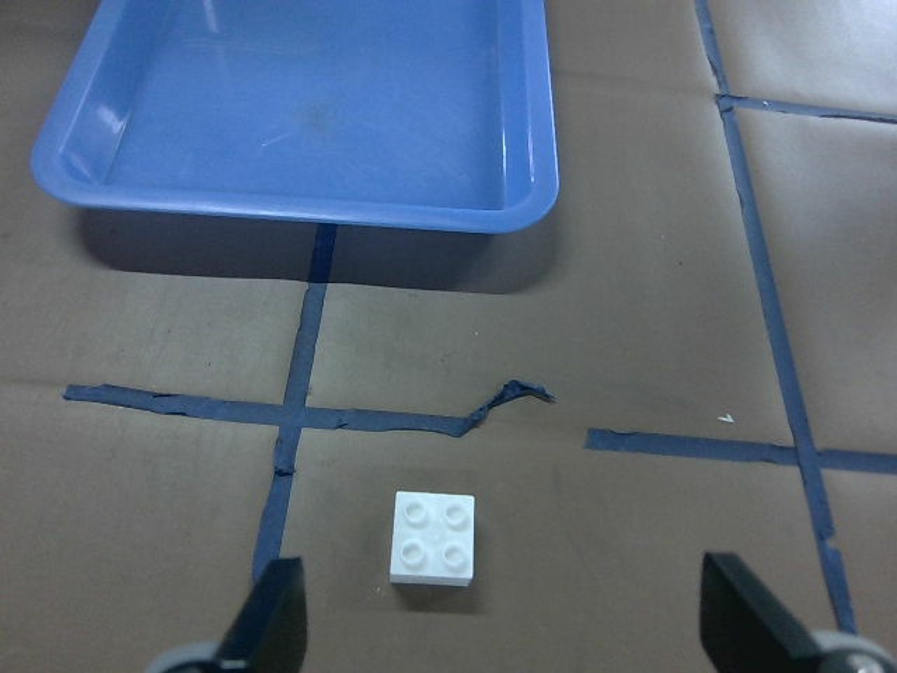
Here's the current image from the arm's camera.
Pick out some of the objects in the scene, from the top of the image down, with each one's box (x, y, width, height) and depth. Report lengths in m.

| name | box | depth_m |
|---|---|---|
| blue plastic bin | [32, 0, 526, 233] | 0.393 |
| white toy brick | [390, 491, 85, 95] | 0.251 |

